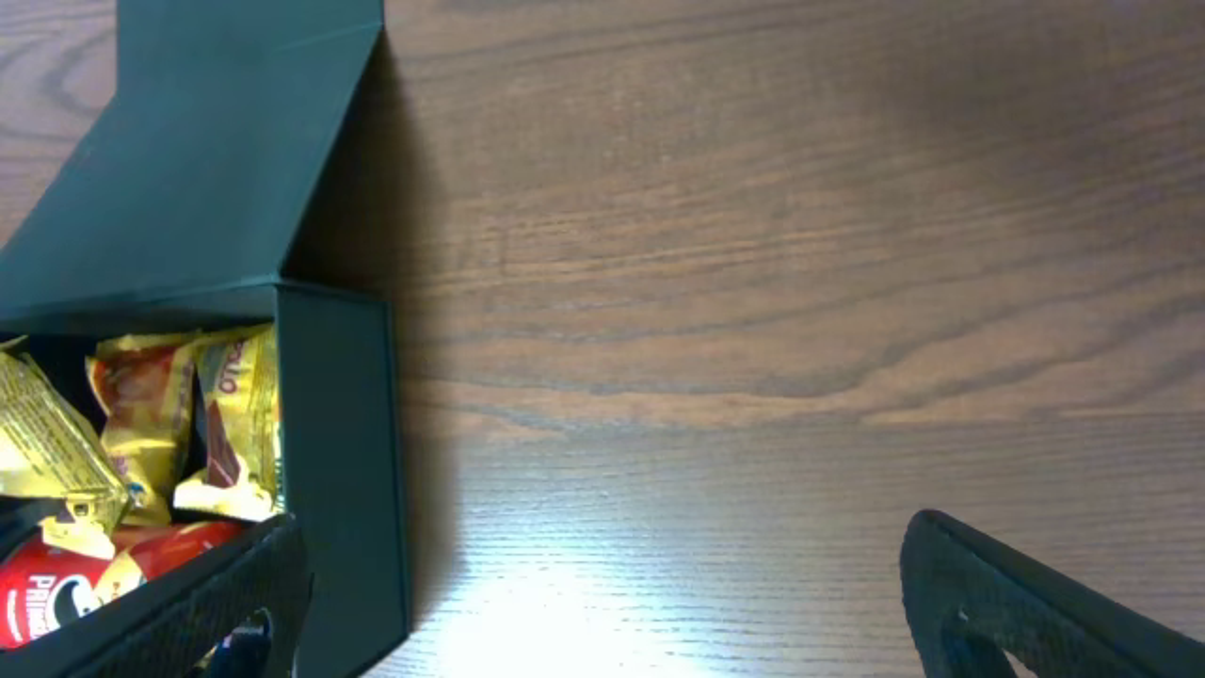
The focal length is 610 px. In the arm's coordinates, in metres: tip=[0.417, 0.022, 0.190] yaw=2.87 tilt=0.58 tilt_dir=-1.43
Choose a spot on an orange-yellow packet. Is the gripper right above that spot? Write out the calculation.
Orange-yellow packet: at (57, 468)
Spot straight below the gripper: (707, 452)
Offset right in the picture: about -0.253 m
Offset up in the picture: about -0.005 m
Picture right, in the arm's axes = (cos(yaw), sin(yaw)) = (cos(2.87), sin(2.87)) = (-0.963, 0.268)
Picture up, in the arm's axes = (-sin(yaw), cos(yaw)) = (-0.268, -0.963)
Move = offset right * picture right + offset up * picture up = -0.253 * (-0.963, 0.268) + (-0.005) * (-0.268, -0.963) = (0.245, -0.063) m
Goal = tip + move = (0.417, 0.022) + (0.245, -0.063) = (0.662, -0.041) m
Distance to move = sqrt(0.245^2 + (-0.063)^2) = 0.253 m
Lined up (within 0.02 m)? 0.253 >= 0.02, so no
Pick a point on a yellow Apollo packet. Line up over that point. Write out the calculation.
Yellow Apollo packet: at (232, 488)
Spot straight below the gripper: (707, 452)
Offset right in the picture: about -0.235 m
Offset up in the picture: about -0.022 m
Picture right, in the arm's axes = (cos(yaw), sin(yaw)) = (cos(2.87), sin(2.87)) = (-0.963, 0.268)
Picture up, in the arm's axes = (-sin(yaw), cos(yaw)) = (-0.268, -0.963)
Move = offset right * picture right + offset up * picture up = -0.235 * (-0.963, 0.268) + (-0.022) * (-0.268, -0.963) = (0.232, -0.042) m
Goal = tip + move = (0.417, 0.022) + (0.232, -0.042) = (0.649, -0.020) m
Distance to move = sqrt(0.232^2 + (-0.042)^2) = 0.236 m
Lined up before the move (within 0.02 m)? 0.236 >= 0.02, so no
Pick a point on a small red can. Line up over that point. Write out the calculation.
Small red can: at (57, 582)
Spot straight below the gripper: (707, 452)
Offset right in the picture: about -0.304 m
Offset up in the picture: about -0.066 m
Picture right, in the arm's axes = (cos(yaw), sin(yaw)) = (cos(2.87), sin(2.87)) = (-0.963, 0.268)
Picture up, in the arm's axes = (-sin(yaw), cos(yaw)) = (-0.268, -0.963)
Move = offset right * picture right + offset up * picture up = -0.304 * (-0.963, 0.268) + (-0.066) * (-0.268, -0.963) = (0.310, -0.018) m
Goal = tip + move = (0.417, 0.022) + (0.310, -0.018) = (0.727, 0.004) m
Distance to move = sqrt(0.310^2 + (-0.018)^2) = 0.311 m
Lined up before the move (within 0.02 m)? 0.311 >= 0.02, so no
